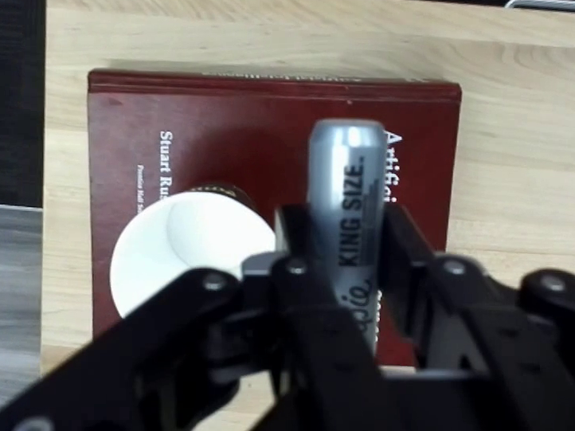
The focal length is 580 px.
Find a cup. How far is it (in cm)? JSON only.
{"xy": [200, 229], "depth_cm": 28.6}
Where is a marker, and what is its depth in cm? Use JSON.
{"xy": [349, 141], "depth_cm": 15.3}
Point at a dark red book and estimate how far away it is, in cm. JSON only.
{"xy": [232, 121], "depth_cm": 38.2}
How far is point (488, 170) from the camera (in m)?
0.422
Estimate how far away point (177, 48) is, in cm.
41.3
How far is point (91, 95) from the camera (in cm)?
38.1
